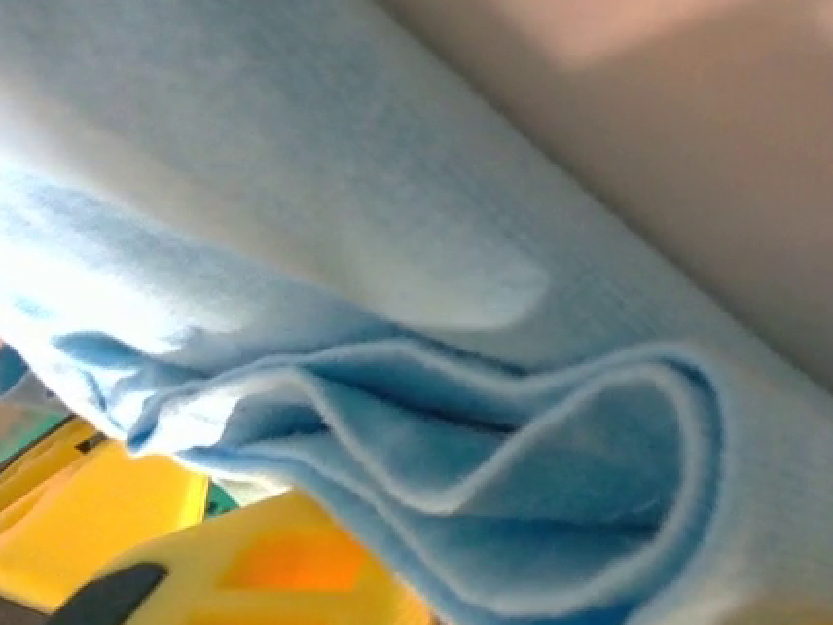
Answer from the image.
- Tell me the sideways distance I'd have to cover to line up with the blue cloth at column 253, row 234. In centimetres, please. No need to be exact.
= 3 left
